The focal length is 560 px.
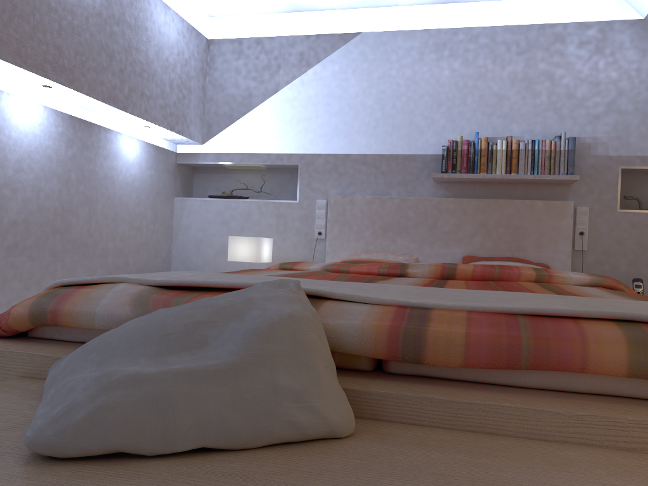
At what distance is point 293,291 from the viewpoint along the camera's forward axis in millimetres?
1152

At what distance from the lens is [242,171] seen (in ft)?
15.3

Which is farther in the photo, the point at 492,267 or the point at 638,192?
the point at 638,192

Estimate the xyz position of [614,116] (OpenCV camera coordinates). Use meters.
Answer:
(1.92, -0.83, 3.70)

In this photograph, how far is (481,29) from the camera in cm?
392

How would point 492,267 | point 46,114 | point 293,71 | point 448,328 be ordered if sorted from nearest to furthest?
point 448,328, point 492,267, point 46,114, point 293,71

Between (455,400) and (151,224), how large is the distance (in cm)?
354

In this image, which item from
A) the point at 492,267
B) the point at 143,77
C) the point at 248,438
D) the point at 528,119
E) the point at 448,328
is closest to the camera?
the point at 248,438

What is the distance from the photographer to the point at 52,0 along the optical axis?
277 centimetres

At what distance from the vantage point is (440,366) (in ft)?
3.63

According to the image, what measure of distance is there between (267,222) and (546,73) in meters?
2.23

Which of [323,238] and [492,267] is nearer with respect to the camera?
[492,267]

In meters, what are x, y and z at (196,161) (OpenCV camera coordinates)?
(-1.01, -0.64, 4.42)

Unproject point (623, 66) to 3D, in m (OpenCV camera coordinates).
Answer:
(1.97, -1.16, 3.69)

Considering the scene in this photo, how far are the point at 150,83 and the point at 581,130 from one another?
9.40 feet

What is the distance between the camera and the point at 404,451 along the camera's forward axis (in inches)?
33.7

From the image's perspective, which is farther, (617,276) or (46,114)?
(617,276)

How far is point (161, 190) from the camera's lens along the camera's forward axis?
168 inches

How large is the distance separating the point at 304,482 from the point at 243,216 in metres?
3.68

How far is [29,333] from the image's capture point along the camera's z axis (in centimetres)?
136

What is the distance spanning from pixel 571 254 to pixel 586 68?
125 cm

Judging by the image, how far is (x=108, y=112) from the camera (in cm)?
343

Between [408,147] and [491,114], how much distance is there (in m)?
0.61
